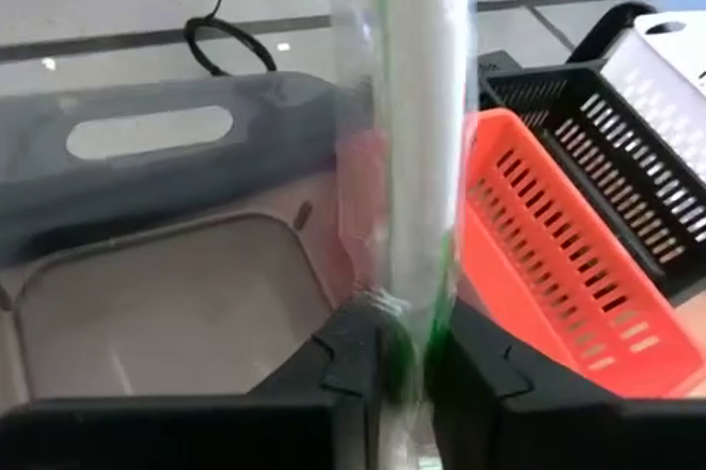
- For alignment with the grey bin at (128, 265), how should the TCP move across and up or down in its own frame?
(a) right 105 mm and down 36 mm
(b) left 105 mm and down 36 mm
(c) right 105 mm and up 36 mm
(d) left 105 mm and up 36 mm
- b
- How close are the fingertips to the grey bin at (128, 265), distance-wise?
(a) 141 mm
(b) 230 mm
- a
